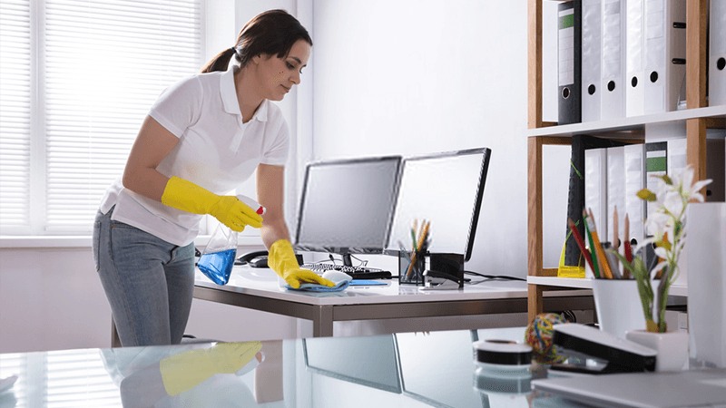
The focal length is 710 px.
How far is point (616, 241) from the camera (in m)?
0.887
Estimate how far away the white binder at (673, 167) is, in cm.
134.4
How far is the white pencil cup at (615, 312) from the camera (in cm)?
87.4
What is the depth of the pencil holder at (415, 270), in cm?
197.9
